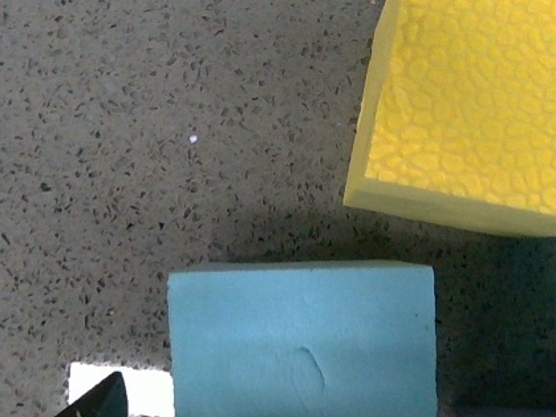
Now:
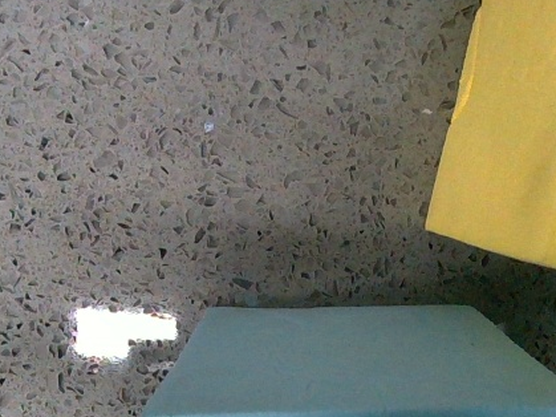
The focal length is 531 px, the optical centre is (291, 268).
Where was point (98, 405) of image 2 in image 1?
[113, 338]
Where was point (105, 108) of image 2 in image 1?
[123, 127]
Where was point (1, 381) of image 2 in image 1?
[43, 322]
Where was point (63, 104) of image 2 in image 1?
[94, 125]
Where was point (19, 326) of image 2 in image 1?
[57, 281]
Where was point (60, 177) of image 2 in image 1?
[90, 174]
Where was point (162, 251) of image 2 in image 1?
[161, 224]
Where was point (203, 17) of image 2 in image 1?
[189, 68]
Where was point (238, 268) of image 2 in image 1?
[214, 235]
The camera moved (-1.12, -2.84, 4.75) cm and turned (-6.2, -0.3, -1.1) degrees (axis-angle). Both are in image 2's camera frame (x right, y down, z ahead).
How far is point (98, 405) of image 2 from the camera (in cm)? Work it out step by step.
Same point in image 1: (113, 338)
Lens distortion: small
With the camera's turn undone = (113, 338) rotated by (6.2, 0.3, 1.1) degrees = (117, 277)
Disparity in y = 277 − 405 = -128 px
Pixels from centre = 277 − 268 = 9 px
Depth = (focal length × move down − pixels from centre × move ahead) ÷ disparity = (531 × (-2.84) − 9 × 4.75) ÷ (-128) = (-1508.04 − 42.75) ÷ (-128) = -1550.79 ÷ (-128) = 12.1 cm
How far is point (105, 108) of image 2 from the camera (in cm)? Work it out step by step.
Same point in image 1: (123, 127)
Lens distortion: small
With the camera's turn undone = (123, 127) rotated by (6.2, 0.3, 1.1) degrees = (123, 60)
Disparity in y = 60 − 108 = -48 px
Pixels from centre = 60 − 268 = -208 px
Depth = (focal length × move down − pixels from centre × move ahead) ÷ disparity = (531 × (-2.84) − (-208) × 4.75) ÷ (-48) = (-1508.04 − (-988)) ÷ (-48) = -520.04 ÷ (-48) = 10.8 cm
